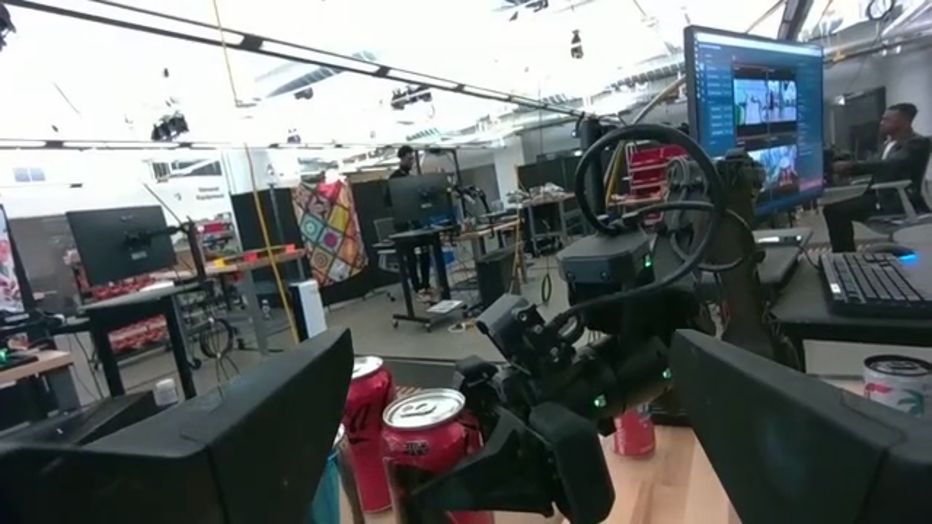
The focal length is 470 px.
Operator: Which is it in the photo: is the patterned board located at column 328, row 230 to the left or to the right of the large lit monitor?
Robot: Left
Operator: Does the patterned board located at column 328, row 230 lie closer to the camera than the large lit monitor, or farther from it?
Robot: Farther
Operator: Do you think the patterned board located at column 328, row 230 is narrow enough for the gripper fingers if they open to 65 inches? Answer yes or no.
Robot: Yes
